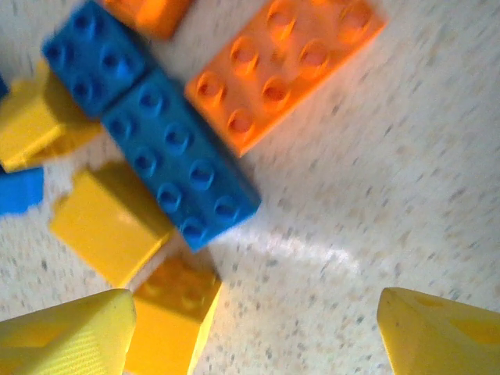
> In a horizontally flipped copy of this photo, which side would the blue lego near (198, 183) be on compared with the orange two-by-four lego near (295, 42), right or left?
right
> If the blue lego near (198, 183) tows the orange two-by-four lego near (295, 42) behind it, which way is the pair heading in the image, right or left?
left
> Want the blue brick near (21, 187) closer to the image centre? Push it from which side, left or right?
left
